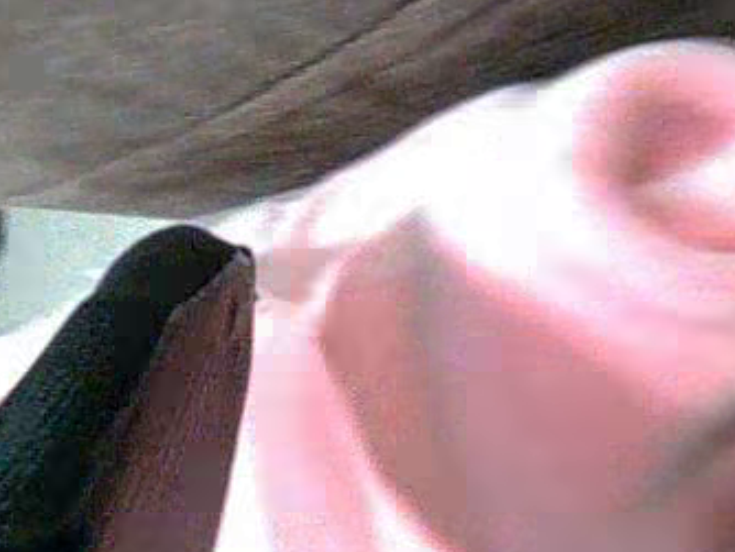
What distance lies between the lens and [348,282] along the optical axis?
11.3 centimetres

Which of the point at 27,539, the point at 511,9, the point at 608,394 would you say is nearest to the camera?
the point at 27,539

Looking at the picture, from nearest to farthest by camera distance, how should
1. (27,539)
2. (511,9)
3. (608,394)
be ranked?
(27,539) < (608,394) < (511,9)

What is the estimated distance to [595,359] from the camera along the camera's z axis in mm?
85

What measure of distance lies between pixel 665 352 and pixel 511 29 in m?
0.05

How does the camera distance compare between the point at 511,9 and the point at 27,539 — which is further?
the point at 511,9

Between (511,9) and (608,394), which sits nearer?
(608,394)

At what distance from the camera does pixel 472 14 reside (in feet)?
0.36

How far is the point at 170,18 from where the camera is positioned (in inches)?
5.17

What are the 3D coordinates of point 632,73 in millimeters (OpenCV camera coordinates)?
(26, -20, 83)

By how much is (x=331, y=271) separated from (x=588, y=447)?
0.145ft

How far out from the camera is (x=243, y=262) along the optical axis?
0.10 meters

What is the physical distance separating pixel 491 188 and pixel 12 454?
0.05 metres

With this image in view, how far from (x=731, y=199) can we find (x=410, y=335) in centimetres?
3.8

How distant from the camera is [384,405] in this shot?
10.6 cm

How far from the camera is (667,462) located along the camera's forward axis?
85 millimetres

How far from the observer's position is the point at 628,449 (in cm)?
8.6

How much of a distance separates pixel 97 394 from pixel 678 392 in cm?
5.1

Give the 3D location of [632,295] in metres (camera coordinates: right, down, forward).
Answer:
(0.025, 0.002, 0.082)

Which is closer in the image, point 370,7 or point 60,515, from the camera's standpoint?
point 60,515

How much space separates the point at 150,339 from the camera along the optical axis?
0.08 m

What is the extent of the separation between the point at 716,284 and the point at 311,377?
56 mm

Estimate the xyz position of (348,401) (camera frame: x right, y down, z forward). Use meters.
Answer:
(-0.002, 0.015, 0.112)
